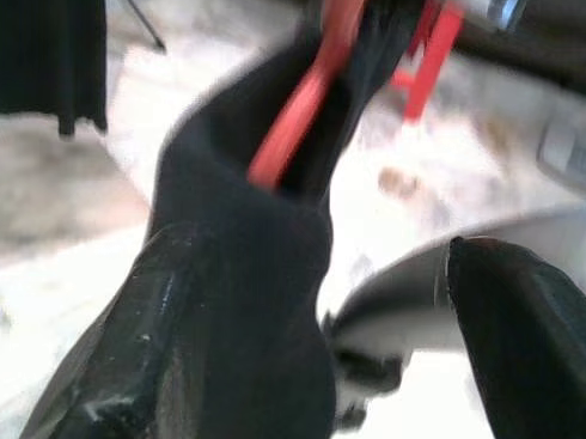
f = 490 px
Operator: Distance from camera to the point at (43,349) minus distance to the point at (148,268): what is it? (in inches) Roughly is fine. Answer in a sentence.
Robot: It's 29 in farther away.
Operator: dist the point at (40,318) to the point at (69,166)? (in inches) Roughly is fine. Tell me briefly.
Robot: Somewhere around 13 in.
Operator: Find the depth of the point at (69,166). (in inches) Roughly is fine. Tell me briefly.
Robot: Somewhere near 39 in.
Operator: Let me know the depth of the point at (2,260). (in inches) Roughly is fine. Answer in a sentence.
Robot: The depth is 34 in.
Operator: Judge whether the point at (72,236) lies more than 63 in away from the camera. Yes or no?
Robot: No
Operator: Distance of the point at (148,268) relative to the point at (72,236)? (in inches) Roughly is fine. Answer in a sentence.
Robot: I get 37 in.
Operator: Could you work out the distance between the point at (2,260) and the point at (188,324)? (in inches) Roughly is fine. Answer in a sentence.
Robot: That's roughly 37 in.
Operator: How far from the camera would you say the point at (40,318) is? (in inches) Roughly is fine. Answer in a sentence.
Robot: It's 33 in away.
